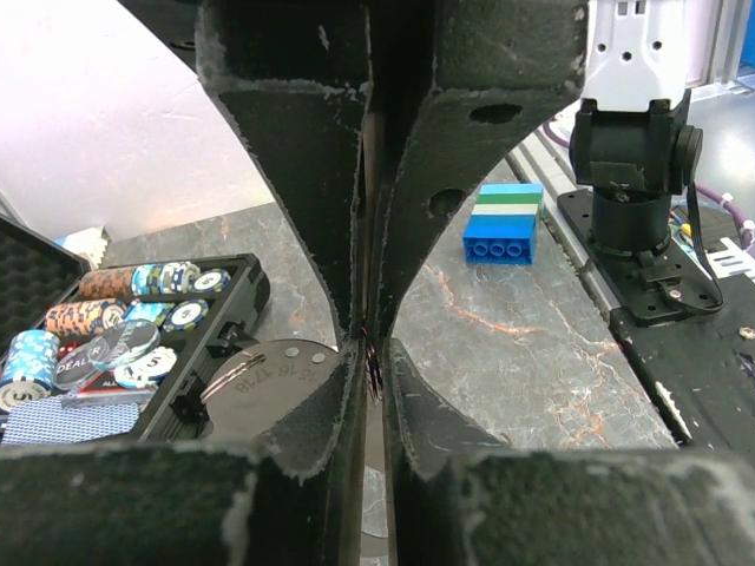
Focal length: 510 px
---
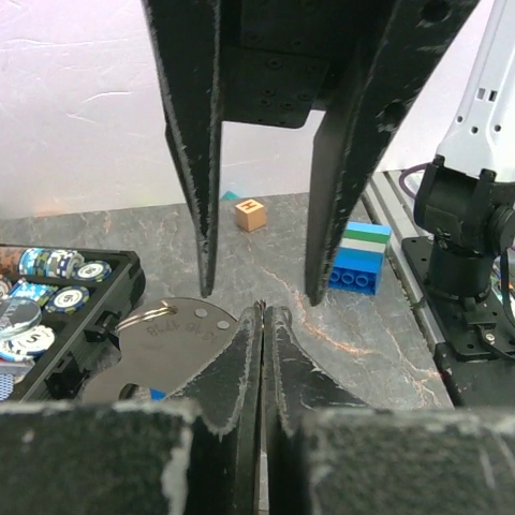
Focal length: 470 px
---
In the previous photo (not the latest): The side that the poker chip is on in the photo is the left.
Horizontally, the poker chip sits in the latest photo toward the left.
